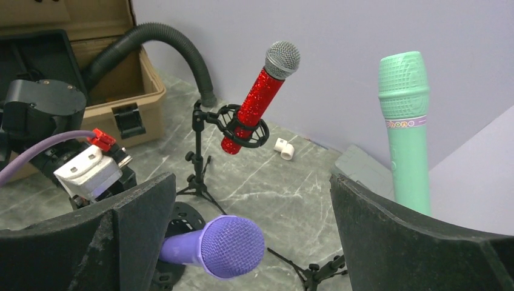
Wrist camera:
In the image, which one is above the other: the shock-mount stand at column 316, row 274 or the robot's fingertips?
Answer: The robot's fingertips.
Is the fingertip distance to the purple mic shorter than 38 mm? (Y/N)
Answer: N.
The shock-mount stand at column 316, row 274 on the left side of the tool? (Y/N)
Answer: N.
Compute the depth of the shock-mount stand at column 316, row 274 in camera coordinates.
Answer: 489 mm.
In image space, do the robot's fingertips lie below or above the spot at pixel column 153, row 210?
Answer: Above.
